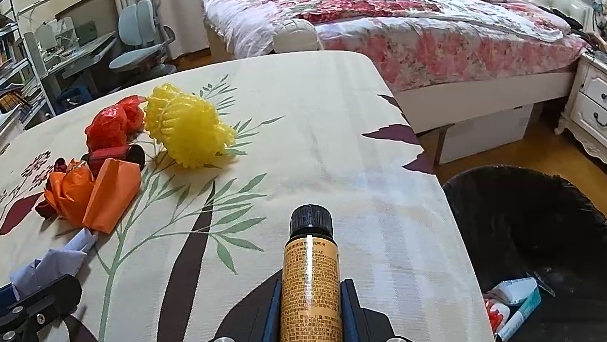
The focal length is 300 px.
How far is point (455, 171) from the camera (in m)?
1.110
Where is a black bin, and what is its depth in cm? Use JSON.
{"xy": [524, 222], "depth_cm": 31.2}
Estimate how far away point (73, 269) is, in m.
0.137
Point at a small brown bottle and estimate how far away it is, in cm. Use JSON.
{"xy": [312, 336], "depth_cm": 9.5}
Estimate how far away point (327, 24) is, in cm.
57.2
